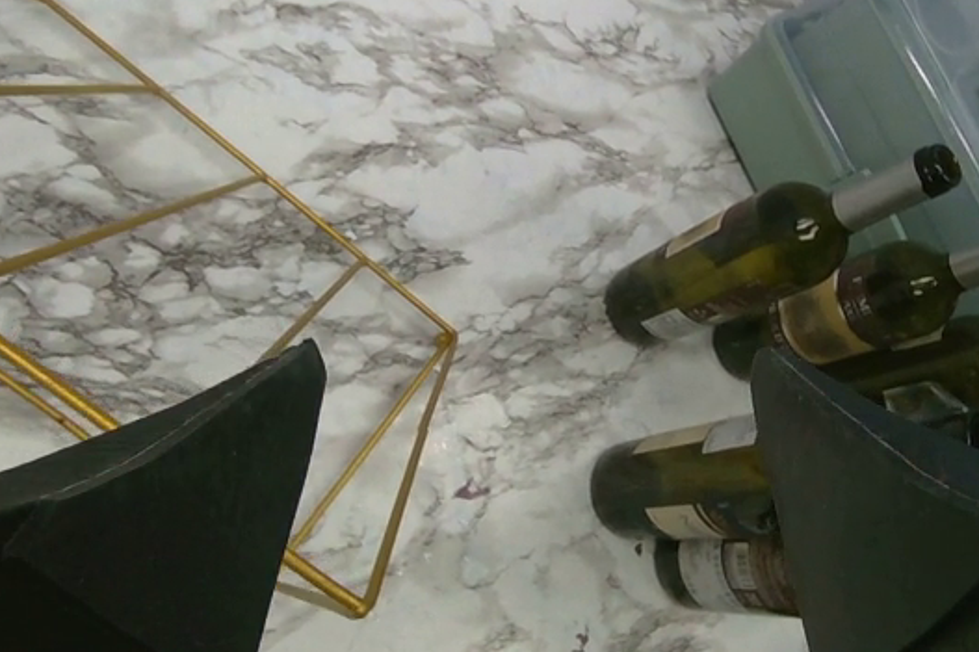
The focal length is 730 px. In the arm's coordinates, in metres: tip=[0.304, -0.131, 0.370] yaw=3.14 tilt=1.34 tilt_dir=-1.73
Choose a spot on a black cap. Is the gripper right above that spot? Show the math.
Black cap: pixel (937, 164)
Spot straight below the gripper: (234, 512)
Gap right in the picture ~ 0.283 m
Gap up in the picture ~ 0.171 m
Picture right, in the arm's axes = (cos(yaw), sin(yaw)) = (cos(3.14), sin(3.14)) = (-1.000, 0.002)
Picture up, in the arm's axes = (-sin(yaw), cos(yaw)) = (-0.002, -1.000)
Move = gap right * picture right + gap up * picture up = 0.283 * (-1.000, 0.002) + 0.171 * (-0.002, -1.000) = (-0.283, -0.170) m
Goal = tip + move = (0.304, -0.131) + (-0.283, -0.170) = (0.021, -0.301) m
Length of the move = sqrt((-0.283)**2 + (-0.170)**2) = 0.330 m
Lined up (within 0.02 m)? 0.330 >= 0.02, so no
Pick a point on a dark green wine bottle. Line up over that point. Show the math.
Dark green wine bottle: pixel (684, 483)
Spot straight below the gripper: (234, 512)
Gap right in the picture ~ 0.248 m
Gap up in the picture ~ 0.020 m
Picture right, in the arm's axes = (cos(yaw), sin(yaw)) = (cos(3.14), sin(3.14)) = (-1.000, 0.002)
Picture up, in the arm's axes = (-sin(yaw), cos(yaw)) = (-0.002, -1.000)
Move = gap right * picture right + gap up * picture up = 0.248 * (-1.000, 0.002) + 0.020 * (-0.002, -1.000) = (-0.248, -0.020) m
Goal = tip + move = (0.304, -0.131) + (-0.248, -0.020) = (0.056, -0.151) m
Length of the move = sqrt((-0.248)**2 + (-0.020)**2) = 0.249 m
Lined up before moving (within 0.02 m)? 0.249 >= 0.02, so no
